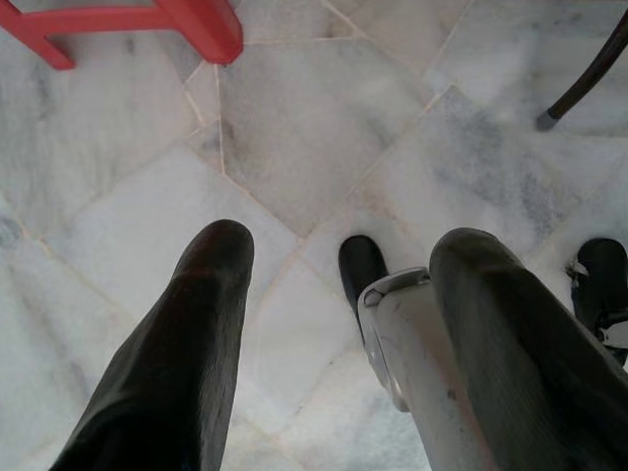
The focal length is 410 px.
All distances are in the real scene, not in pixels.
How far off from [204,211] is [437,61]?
1.449 feet

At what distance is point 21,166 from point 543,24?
0.89 m

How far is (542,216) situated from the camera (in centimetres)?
63.1

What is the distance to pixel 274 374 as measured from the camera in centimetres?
66.9

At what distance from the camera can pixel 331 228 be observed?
65.9cm

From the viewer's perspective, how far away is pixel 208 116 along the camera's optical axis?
675mm

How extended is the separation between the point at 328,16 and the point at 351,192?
285 mm

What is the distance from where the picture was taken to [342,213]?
25.87 inches

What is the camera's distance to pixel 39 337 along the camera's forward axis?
711 mm

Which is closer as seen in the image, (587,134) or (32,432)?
(587,134)

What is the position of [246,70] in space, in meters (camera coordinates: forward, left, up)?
(0.669, 0.111, 0.269)

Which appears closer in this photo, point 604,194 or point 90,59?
point 604,194

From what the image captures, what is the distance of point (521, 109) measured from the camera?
63.3 centimetres

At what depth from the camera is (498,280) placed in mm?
76

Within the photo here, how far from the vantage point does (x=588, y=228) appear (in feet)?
2.05

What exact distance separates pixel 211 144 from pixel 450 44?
41.0cm

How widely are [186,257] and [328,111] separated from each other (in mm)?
610

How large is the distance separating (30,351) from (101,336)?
0.445 ft

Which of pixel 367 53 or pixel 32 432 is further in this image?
pixel 32 432

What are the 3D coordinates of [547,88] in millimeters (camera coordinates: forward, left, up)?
(629, -358, 226)

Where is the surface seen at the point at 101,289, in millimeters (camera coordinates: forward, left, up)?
(697, 361, -92)
